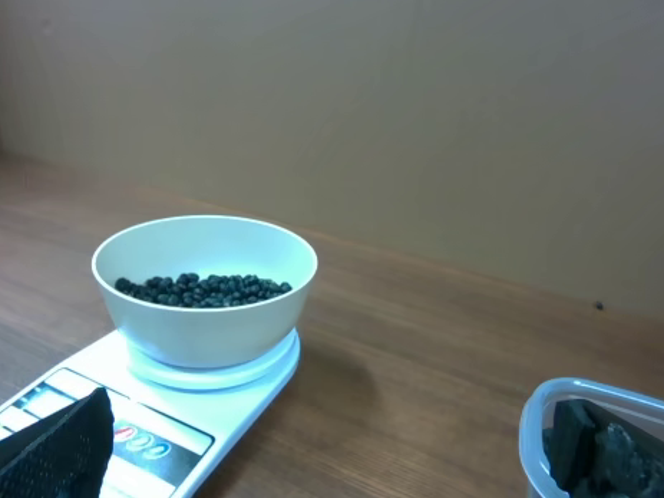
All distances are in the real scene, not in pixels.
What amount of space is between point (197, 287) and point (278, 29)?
1.315 feet

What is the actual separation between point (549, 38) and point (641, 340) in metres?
0.347

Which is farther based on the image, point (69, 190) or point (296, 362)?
point (69, 190)

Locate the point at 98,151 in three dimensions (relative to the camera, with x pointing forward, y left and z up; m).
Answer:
(0.841, 0.421, 0.176)

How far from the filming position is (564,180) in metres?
0.540

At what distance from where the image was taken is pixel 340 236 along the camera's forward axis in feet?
2.268

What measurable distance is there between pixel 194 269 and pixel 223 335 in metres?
0.149

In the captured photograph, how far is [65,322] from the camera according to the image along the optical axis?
1.432 feet

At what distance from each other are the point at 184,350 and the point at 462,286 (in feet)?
1.244

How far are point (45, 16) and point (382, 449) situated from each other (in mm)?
876

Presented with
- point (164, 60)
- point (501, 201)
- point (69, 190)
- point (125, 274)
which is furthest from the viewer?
point (69, 190)

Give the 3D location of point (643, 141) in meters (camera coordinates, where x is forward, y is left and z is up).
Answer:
(0.494, -0.337, 0.116)

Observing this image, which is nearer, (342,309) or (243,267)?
(243,267)

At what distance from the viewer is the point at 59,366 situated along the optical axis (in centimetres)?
34.8

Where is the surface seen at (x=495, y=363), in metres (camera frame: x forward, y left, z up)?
(0.440, -0.156, -0.110)

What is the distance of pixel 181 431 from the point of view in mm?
304

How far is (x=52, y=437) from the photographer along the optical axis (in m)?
0.076

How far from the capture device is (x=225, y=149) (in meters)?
0.726

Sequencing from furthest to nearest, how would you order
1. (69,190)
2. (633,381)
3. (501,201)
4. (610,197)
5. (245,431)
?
1. (69,190)
2. (501,201)
3. (610,197)
4. (633,381)
5. (245,431)

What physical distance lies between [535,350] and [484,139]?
25.6 cm

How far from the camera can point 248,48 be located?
0.652 metres

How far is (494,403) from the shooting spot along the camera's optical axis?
0.389 meters

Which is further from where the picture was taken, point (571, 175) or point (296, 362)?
point (571, 175)
